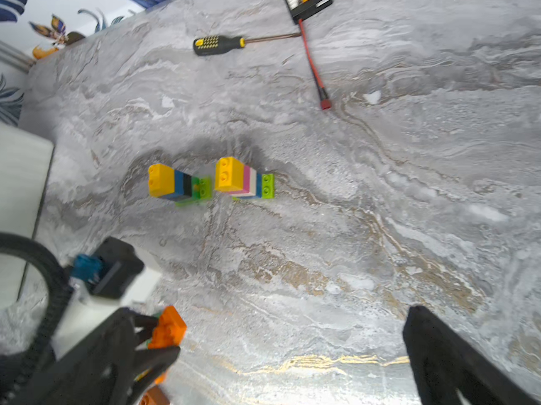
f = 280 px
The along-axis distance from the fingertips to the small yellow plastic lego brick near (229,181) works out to 0.212 metres.
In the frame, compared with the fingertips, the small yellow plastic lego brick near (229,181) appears higher.
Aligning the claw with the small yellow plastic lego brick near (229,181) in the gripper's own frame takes 0.053 metres to the left and 0.068 metres down.
